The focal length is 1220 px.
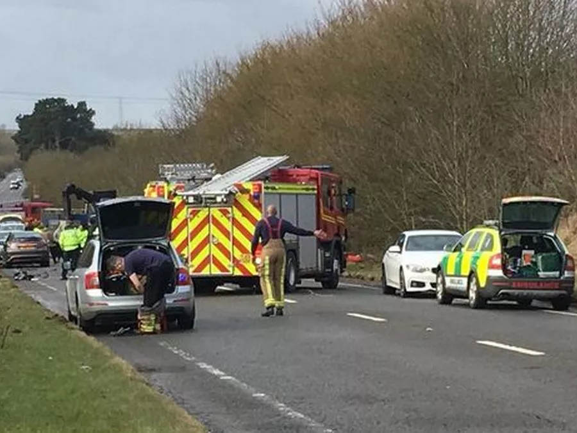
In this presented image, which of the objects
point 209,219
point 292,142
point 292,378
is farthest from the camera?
point 292,142

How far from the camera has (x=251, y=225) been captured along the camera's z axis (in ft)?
90.2

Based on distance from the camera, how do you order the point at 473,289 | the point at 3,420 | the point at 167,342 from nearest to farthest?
the point at 3,420 → the point at 167,342 → the point at 473,289

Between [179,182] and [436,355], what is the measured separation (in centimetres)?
1572

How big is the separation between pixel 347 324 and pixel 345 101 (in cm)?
2360

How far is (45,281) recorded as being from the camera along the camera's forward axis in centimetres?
3584

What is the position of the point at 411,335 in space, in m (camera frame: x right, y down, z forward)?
(1.68, 1.63, 16.72)

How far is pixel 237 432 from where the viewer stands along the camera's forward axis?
929cm

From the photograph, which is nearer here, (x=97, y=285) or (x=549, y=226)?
(x=97, y=285)

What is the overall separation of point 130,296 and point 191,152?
42597 mm

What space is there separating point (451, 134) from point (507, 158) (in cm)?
193

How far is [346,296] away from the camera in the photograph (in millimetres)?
26998

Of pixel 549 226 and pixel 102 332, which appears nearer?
pixel 102 332

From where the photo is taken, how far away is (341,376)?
1248 centimetres

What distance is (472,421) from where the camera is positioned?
31.1ft

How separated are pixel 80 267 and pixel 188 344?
332 cm

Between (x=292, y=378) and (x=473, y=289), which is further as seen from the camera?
(x=473, y=289)

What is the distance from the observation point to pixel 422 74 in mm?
38197

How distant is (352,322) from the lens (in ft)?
62.2

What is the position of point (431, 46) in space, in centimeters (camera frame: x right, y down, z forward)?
(445, -527, 3804)

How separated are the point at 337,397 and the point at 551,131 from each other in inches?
979

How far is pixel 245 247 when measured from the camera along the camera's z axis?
89.6ft

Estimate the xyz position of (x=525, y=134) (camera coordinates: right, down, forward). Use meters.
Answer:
(7.08, -2.45, 36.63)
